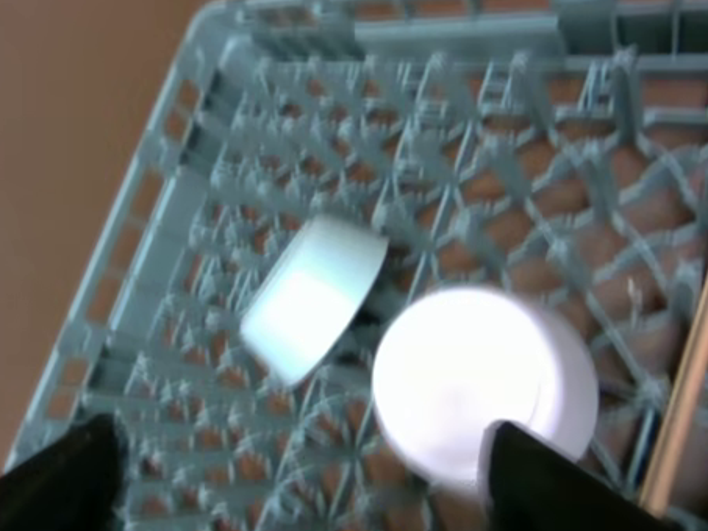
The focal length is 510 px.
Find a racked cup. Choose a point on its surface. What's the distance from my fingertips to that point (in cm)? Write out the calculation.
Where the fingertips would meet: pixel (301, 441), depth: about 9.5 cm
Racked cup: pixel (313, 294), depth: about 30.5 cm
Forward = object depth - fingertip depth = 30.5 - 9.5 = 21.0 cm
Right of the fingertips: about 0.5 cm
Down from the fingertips: about -1.4 cm
Straight-line distance = sqrt(forward^2 + right^2 + down^2) = sqrt(21.0^2 + 0.5^2 + (-1.4)^2) = 21.1 cm
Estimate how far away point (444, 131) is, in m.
0.388
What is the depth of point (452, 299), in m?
0.267
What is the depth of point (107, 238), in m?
0.458
